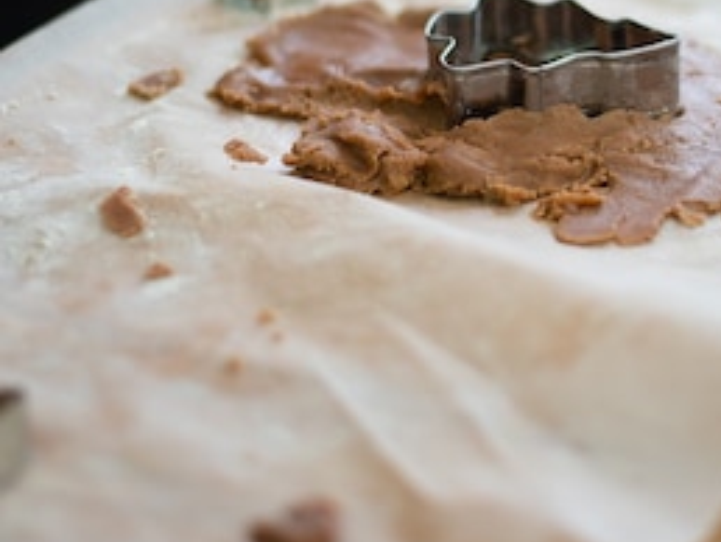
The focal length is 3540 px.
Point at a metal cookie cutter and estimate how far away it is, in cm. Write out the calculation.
Pixel: (549, 57)
Opposite edges: (428, 48), (677, 71)
Apparent size = √((677 − 428)² + (71 − 48)²) = 250 px
True size ≈ 9.0 cm
Distance from the camera = focal length × true size ÷ apparent size = 3540 × 9.0 ÷ 250 = 127.4 cm
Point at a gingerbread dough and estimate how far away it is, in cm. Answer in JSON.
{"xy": [560, 143], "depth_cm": 123.9}
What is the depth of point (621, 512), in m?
1.04
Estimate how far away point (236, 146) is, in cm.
124.0
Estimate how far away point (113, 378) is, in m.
1.10
